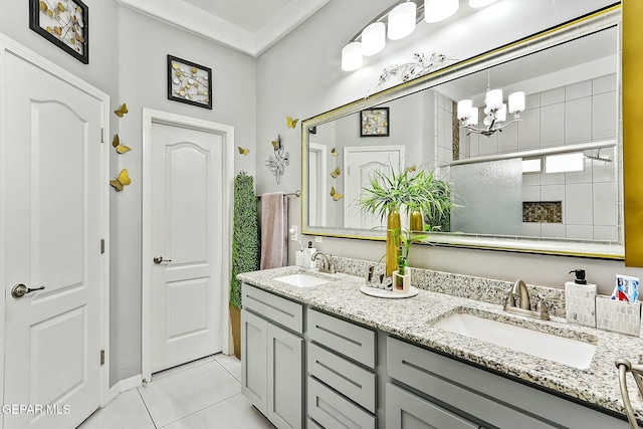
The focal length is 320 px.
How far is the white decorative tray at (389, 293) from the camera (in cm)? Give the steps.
Opposite edges: (360, 291), (418, 293)
Physical size: about 29.0 cm
Apparent size = sqrt((418 - 360)^2 + (293 - 291)^2) = 58 px
Distance from the camera = focal length * physical size / apparent size = 320 * 29.0 / 58 = 160.0 cm
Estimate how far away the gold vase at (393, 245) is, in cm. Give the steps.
Opposite edges: (394, 207), (391, 276)
Physical size: about 36.9 cm
Apparent size = sqrt((394 - 391)^2 + (276 - 207)^2) = 69 px
Distance from the camera = focal length * physical size / apparent size = 320 * 36.9 / 69 = 171.1 cm
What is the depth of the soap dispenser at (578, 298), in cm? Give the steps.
Opposite edges: (580, 268), (580, 324)
Physical size: about 20.3 cm
Apparent size = 324 - 268 = 56 px
Distance from the camera = focal length * physical size / apparent size = 320 * 20.3 / 56 = 116.0 cm
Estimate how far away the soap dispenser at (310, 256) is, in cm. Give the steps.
Opposite edges: (311, 241), (307, 268)
Physical size: about 20.1 cm
Apparent size = sqrt((311 - 307)^2 + (268 - 241)^2) = 27 px
Distance from the camera = focal length * physical size / apparent size = 320 * 20.1 / 27 = 238.2 cm
